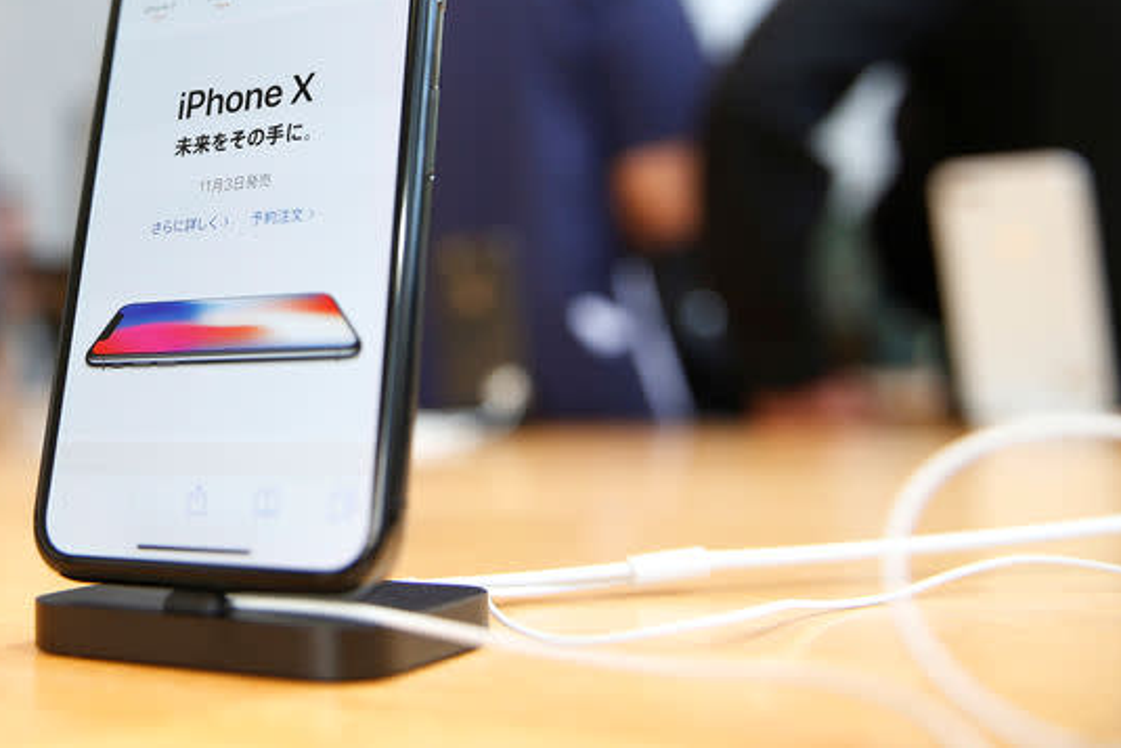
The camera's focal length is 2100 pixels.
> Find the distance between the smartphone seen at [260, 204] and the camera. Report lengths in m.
about 0.378m
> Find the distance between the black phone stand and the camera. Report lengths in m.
about 0.348m
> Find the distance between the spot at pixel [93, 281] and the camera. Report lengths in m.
about 0.401m
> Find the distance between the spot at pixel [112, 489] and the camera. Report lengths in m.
about 0.379m
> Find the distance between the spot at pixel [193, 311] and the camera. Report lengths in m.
about 0.381m
